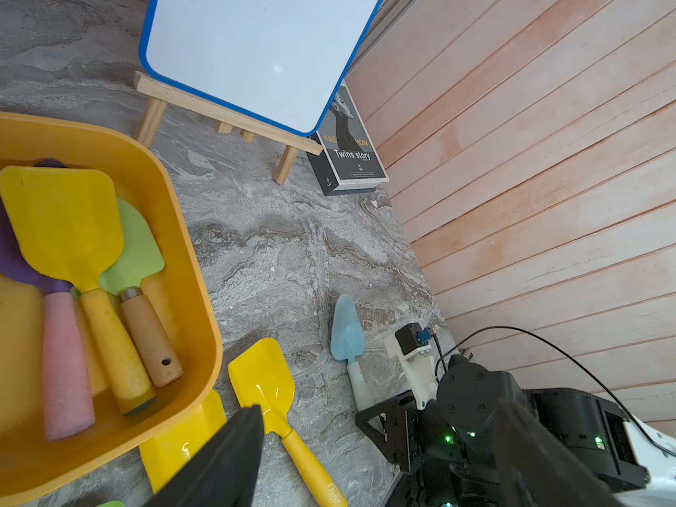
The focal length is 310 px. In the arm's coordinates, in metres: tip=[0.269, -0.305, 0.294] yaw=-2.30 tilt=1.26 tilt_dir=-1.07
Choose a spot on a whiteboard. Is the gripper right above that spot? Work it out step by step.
Whiteboard: at (254, 31)
Where the gripper would land: (142, 460)
Gap right in the picture ≈ -0.073 m (as if seen from straight overhead; perspective puts the point's pixel right of the landing spot)
Gap up in the picture ≈ 0.343 m
Picture right, in the arm's axes = (cos(yaw), sin(yaw)) = (cos(-2.30), sin(-2.30)) = (-0.666, -0.746)
Picture up, in the arm's axes = (-sin(yaw), cos(yaw)) = (0.746, -0.666)
Move = gap right * picture right + gap up * picture up = -0.073 * (-0.666, -0.746) + 0.343 * (0.746, -0.666) = (0.304, -0.174) m
Goal = tip + move = (0.269, -0.305) + (0.304, -0.174) = (0.573, -0.479) m
Length of the move = sqrt(0.304^2 + (-0.174)^2) = 0.350 m
Lined up (within 0.02 m)? 0.350 >= 0.02, so no
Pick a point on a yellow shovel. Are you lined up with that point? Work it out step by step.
Yellow shovel: at (260, 375)
Where the gripper would land: (142, 460)
Gap right in the picture ≈ 0.086 m
Gap up in the picture ≈ 0.078 m
Picture right, in the arm's axes = (cos(yaw), sin(yaw)) = (cos(-2.30), sin(-2.30)) = (-0.666, -0.746)
Picture up, in the arm's axes = (-sin(yaw), cos(yaw)) = (0.746, -0.666)
Move = gap right * picture right + gap up * picture up = 0.086 * (-0.666, -0.746) + 0.078 * (0.746, -0.666) = (0.001, -0.116) m
Goal = tip + move = (0.269, -0.305) + (0.001, -0.116) = (0.270, -0.421) m
Length of the move = sqrt(0.001^2 + (-0.116)^2) = 0.116 m
Lined up (within 0.02 m)? 0.116 >= 0.02, so no
